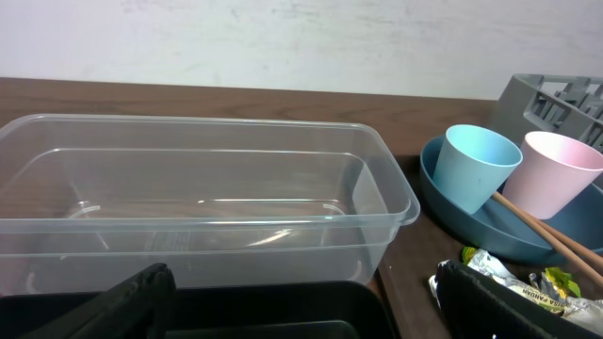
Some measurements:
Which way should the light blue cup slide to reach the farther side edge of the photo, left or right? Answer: left
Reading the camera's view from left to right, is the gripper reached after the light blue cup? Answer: no
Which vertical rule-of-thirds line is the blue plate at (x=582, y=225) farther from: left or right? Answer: left
